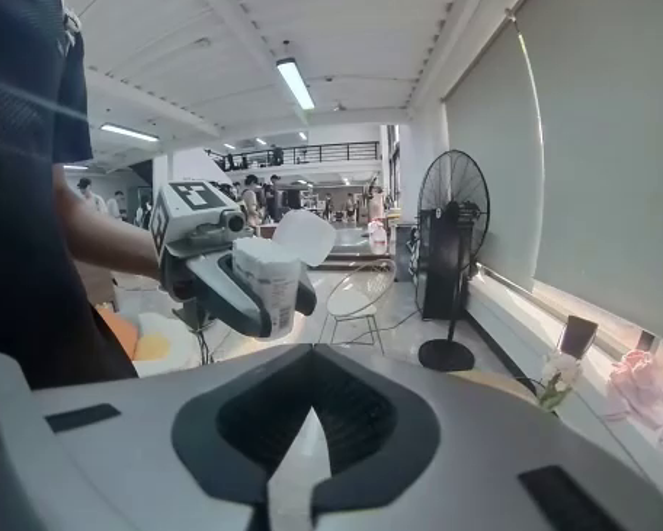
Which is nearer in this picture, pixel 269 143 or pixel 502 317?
pixel 502 317

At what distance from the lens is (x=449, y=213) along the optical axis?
1.316 m

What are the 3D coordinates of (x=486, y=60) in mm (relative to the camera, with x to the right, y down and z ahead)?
(1496, -1822, 1286)

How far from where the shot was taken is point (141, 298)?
7.624 feet

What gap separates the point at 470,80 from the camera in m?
1.664

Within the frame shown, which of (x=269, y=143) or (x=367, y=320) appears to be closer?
(x=367, y=320)

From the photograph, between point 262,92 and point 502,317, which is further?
point 262,92

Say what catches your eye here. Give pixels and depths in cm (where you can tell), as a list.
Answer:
- container [266,274]: 15.0 cm
- standing fan [449,230]

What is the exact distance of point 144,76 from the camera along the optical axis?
1555 millimetres

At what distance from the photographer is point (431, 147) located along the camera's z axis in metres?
2.758

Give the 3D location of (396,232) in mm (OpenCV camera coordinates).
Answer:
(927, -464, 3061)

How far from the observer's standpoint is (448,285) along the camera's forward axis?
197.0 cm

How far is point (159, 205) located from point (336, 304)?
1359 millimetres

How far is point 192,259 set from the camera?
182 mm

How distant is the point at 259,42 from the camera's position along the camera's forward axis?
1517 mm

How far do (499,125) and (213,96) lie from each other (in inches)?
145.92

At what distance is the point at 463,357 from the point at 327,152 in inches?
188.83

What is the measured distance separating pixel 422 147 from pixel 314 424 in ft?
12.263
